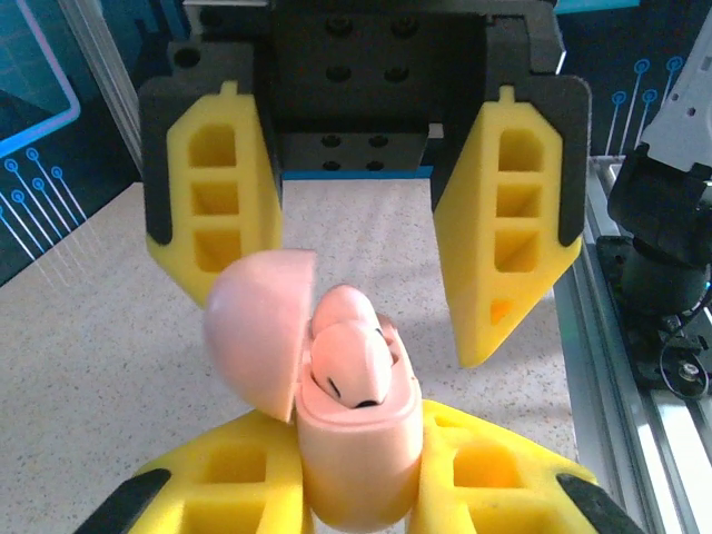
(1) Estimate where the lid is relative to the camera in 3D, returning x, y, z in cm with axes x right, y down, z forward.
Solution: (-1.5, 0.9, 6.1)
